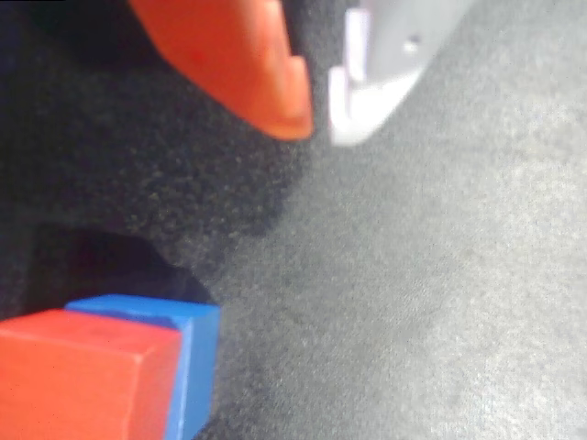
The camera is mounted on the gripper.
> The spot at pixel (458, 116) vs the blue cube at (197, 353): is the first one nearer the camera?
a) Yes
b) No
b
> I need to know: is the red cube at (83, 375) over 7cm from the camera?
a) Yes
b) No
a
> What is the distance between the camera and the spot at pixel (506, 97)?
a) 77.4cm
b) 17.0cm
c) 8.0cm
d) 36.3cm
b
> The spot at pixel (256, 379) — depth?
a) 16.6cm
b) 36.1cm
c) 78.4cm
a
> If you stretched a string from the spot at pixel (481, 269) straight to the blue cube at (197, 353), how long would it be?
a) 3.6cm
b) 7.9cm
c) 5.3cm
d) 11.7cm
b
